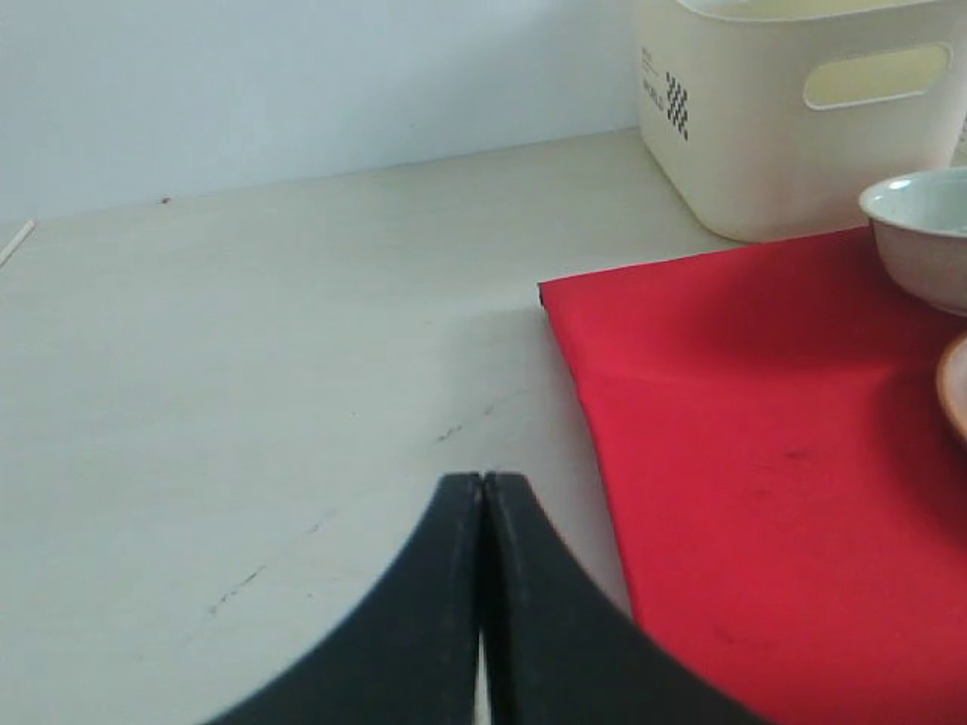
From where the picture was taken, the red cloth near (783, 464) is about 0.318 m away.
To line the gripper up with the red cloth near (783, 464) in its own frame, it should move 0.127 m to the right and 0.094 m down.
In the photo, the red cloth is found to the right of the gripper.
